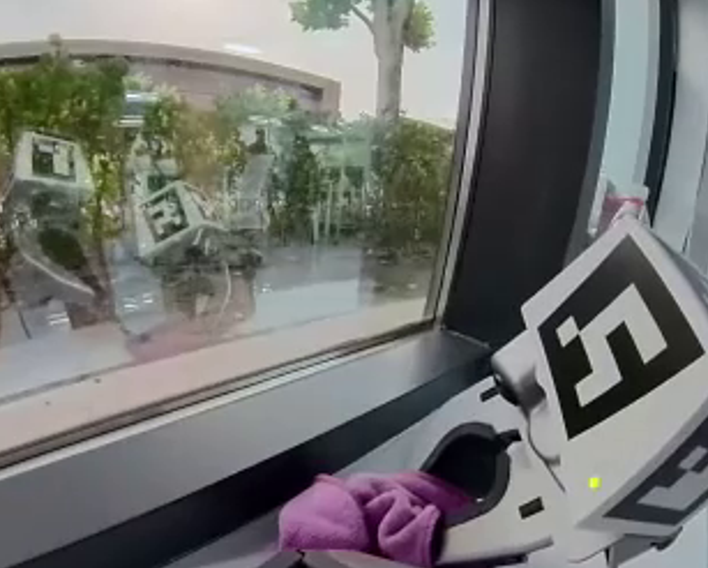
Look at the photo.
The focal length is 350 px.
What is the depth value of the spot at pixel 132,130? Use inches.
Maybe 7.2 inches.
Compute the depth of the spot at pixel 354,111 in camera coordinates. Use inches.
The depth is 11.8 inches.
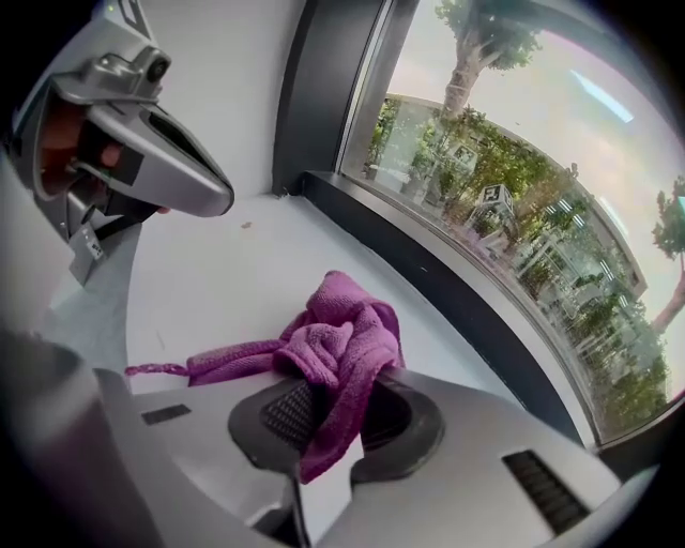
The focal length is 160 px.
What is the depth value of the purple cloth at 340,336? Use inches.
Maybe 3.7 inches.
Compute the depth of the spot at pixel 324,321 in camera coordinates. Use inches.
The depth is 4.3 inches.
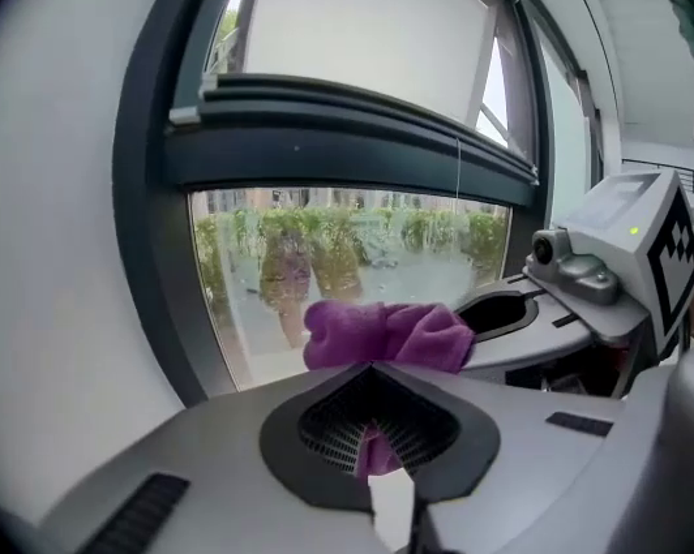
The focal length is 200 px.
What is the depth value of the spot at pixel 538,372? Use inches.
Maybe 2.5 inches.
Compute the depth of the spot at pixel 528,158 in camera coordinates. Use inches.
The depth is 15.3 inches.
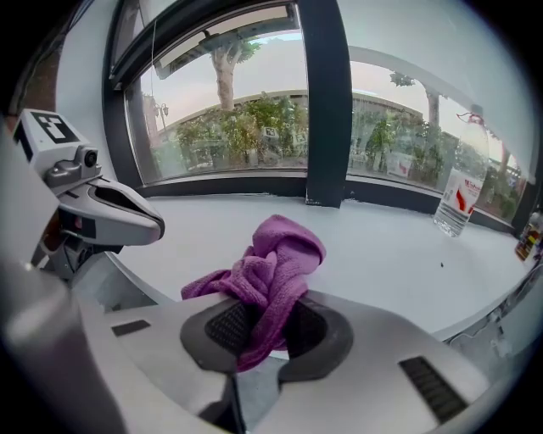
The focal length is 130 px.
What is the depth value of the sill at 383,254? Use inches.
Maybe 5.6 inches.
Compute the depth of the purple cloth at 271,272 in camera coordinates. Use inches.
The depth is 3.5 inches.
